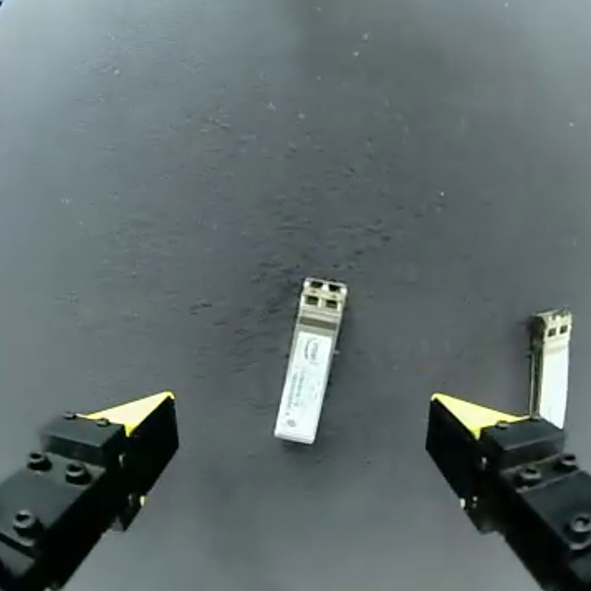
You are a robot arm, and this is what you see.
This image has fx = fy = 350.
the optical module at (x=313, y=361)_width (metres):
0.014
the optical module at (x=313, y=361) distance from viewpoint (metres):
0.112
